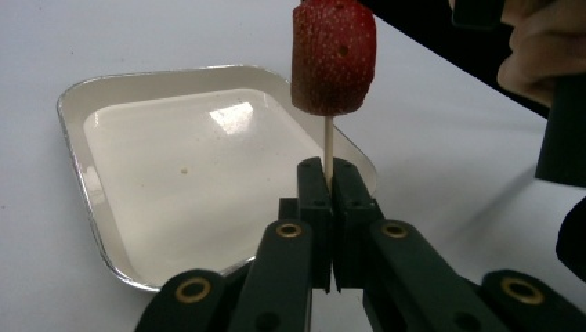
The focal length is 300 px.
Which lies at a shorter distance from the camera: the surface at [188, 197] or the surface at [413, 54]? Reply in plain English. Between the surface at [188, 197] and the surface at [413, 54], the one closer to the camera is the surface at [188, 197].
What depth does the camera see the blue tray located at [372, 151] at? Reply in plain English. I can't answer that: there isn't a blue tray in the photo.
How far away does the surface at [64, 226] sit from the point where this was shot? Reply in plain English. From where the picture was taken, the surface at [64, 226] is about 5.3 inches away.
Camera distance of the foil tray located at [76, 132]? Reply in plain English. The foil tray located at [76, 132] sits 6.5 inches from the camera.
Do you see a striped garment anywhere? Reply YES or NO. NO.
